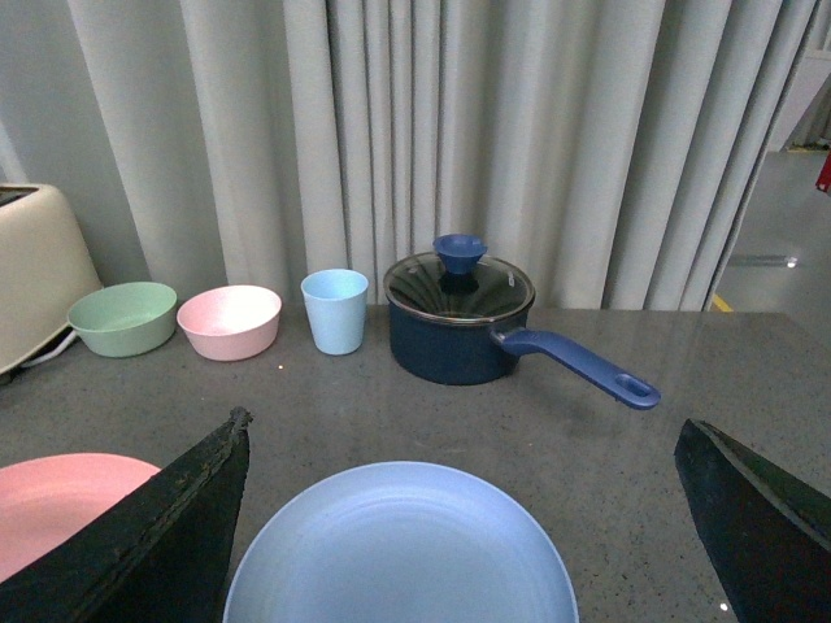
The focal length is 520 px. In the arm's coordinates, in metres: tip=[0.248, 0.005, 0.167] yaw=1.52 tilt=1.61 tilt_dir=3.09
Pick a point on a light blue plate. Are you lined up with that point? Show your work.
Light blue plate: at (401, 553)
Spot straight below the gripper: below the image
Gap right in the image ≈ -0.023 m
Gap up in the image ≈ 0.181 m
Image right, in the arm's axes = (cos(yaw), sin(yaw)) = (cos(1.52), sin(1.52)) = (0.051, 0.999)
Image up, in the arm's axes = (-sin(yaw), cos(yaw)) = (-0.999, 0.051)
Move = gap right × image right + gap up × image up = -0.023 × (0.051, 0.999) + 0.181 × (-0.999, 0.051) = (-0.182, -0.014) m
Target = tip + move = (0.248, 0.005) + (-0.182, -0.014) = (0.066, -0.009) m
Distance to move = √((-0.182)² + (-0.014)²) = 0.183 m
Lined up (within 0.02 m)? 0.183 ≥ 0.02, so no
